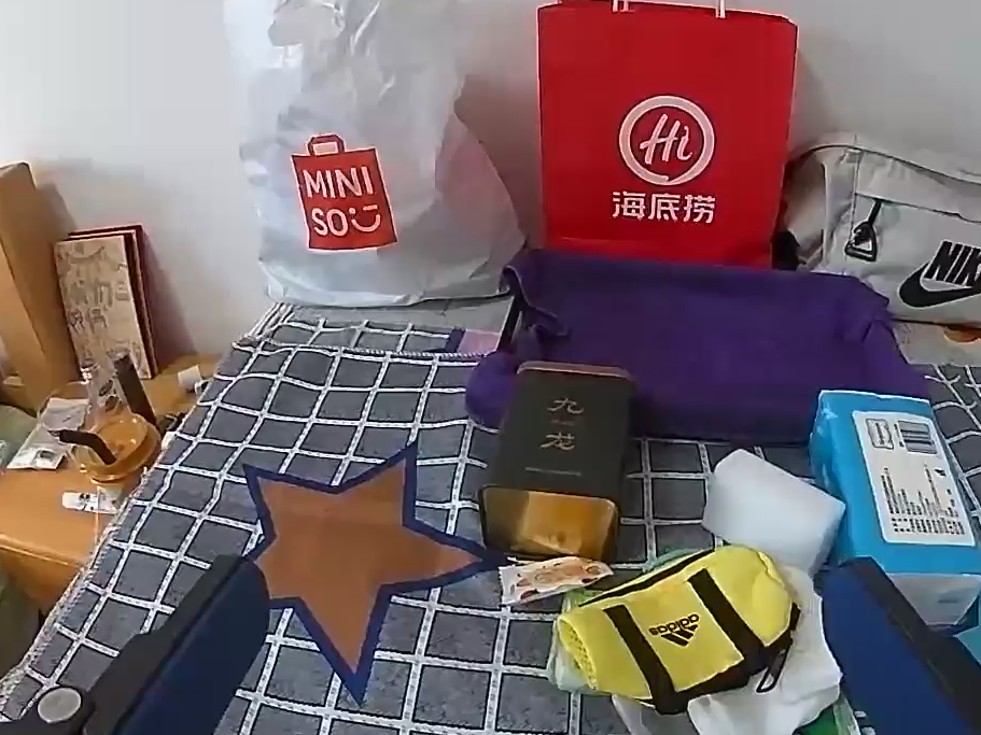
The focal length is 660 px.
[request] If a gripper carried one of them right in front of its camera, which would leave less of the scene visible, the white plastic bag at (x=381, y=201) or the dark box at (x=555, y=479)?
[reply] the white plastic bag
[request] If one were laid flat on top of the other, which could completely hide the other from above, the dark box at (x=555, y=479) or the white plastic bag at (x=381, y=201)?
[reply] the white plastic bag
